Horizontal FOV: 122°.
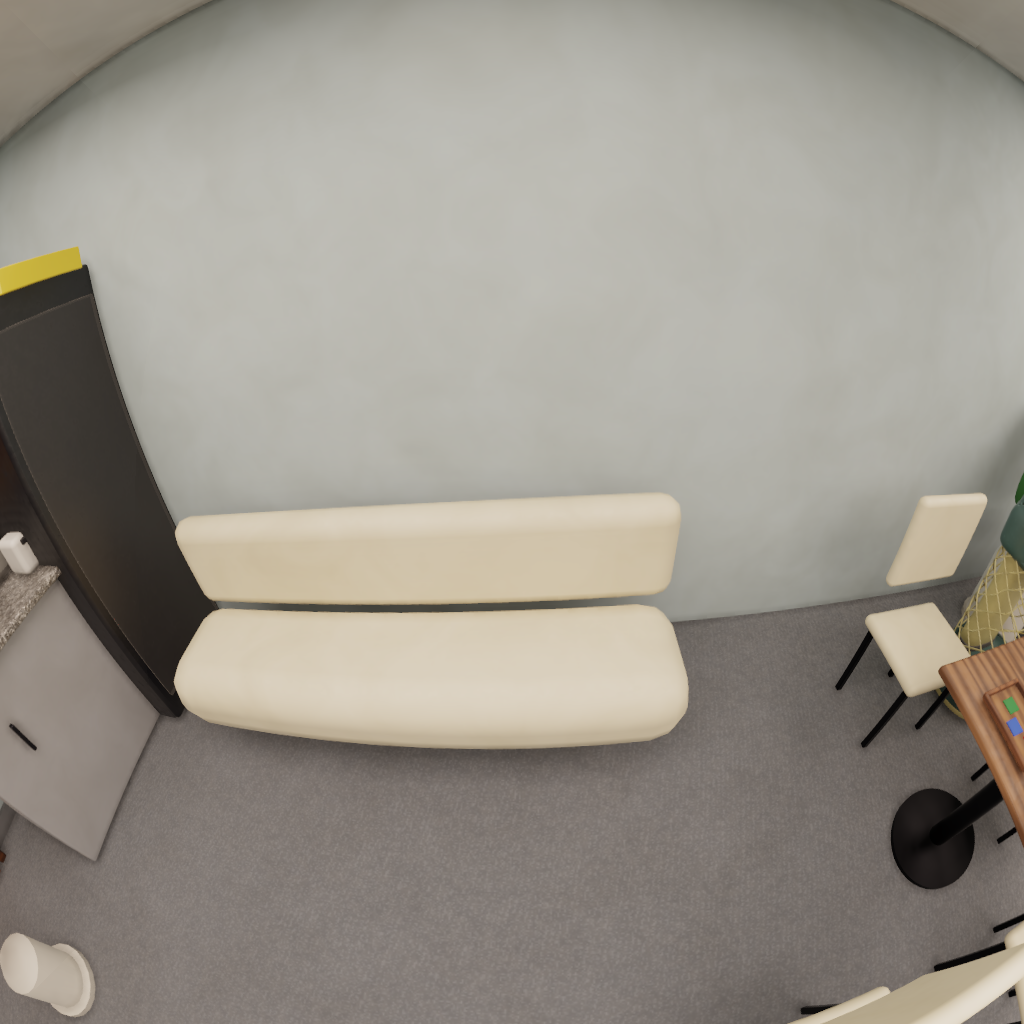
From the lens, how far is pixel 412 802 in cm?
164.6

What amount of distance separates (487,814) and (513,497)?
1.281 metres

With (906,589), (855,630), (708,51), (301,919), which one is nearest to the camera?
(708,51)

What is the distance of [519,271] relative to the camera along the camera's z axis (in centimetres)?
145.7

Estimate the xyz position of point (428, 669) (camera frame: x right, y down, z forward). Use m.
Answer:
(-0.286, 0.539, 1.566)

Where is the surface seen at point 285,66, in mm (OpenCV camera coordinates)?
(-768, -1511, 993)

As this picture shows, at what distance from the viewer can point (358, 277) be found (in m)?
1.462

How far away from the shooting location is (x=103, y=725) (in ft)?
4.941

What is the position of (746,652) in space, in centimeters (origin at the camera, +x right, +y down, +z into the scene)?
(117.1, 70.2, 213.3)

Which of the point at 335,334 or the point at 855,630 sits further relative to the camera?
the point at 855,630

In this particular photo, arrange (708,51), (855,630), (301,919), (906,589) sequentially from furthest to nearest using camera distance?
(906,589), (855,630), (301,919), (708,51)

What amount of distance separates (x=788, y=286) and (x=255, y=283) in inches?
76.82

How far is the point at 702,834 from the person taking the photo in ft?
4.679

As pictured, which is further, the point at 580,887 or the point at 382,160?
the point at 580,887

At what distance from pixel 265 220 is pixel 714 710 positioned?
2.672 metres

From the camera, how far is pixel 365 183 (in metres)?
1.275

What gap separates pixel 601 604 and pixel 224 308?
212.5 cm

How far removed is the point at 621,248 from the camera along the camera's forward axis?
1.399 metres

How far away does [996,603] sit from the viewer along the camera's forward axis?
141.2 cm

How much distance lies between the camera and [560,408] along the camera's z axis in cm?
173.5

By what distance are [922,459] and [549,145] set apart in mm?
2204

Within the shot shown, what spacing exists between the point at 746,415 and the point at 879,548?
128.3 cm
